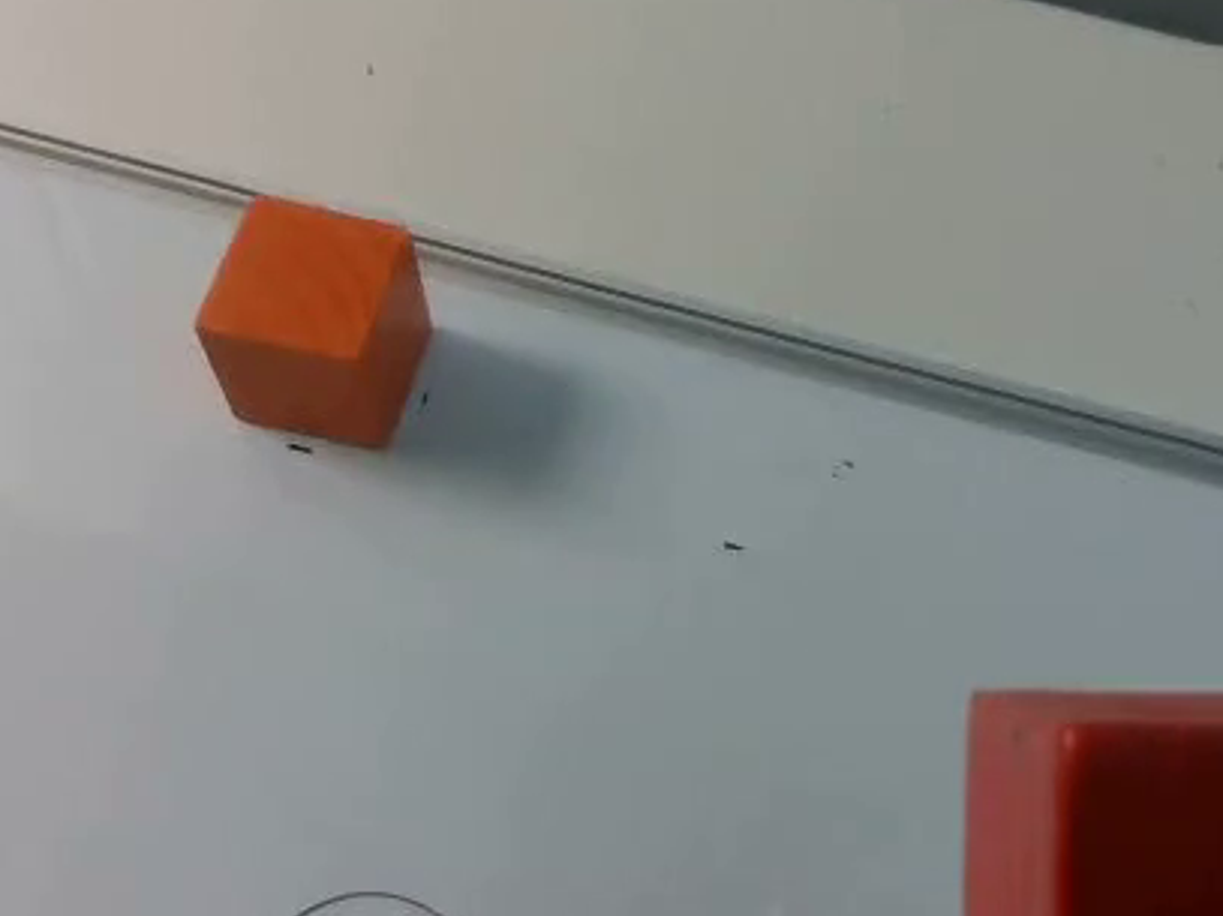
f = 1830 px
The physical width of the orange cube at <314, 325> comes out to seven centimetres.
